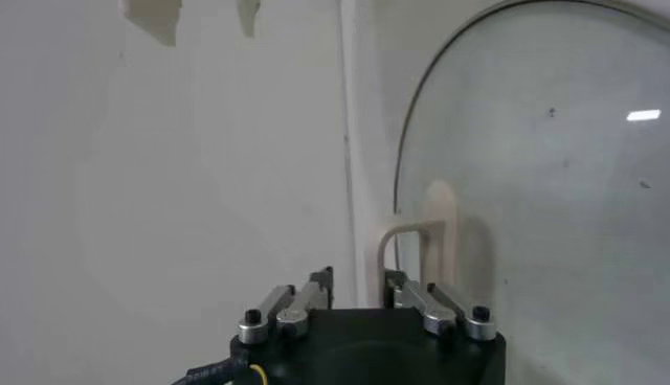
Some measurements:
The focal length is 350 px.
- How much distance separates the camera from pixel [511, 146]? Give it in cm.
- ~17.0 centimetres
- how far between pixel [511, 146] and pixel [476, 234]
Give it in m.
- ~0.060 metres
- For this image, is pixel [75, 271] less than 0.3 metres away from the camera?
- No
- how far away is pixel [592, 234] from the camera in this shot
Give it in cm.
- ~13.0 centimetres
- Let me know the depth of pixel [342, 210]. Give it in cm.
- ~56.1 centimetres
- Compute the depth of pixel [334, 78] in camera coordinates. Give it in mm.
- ~533 millimetres
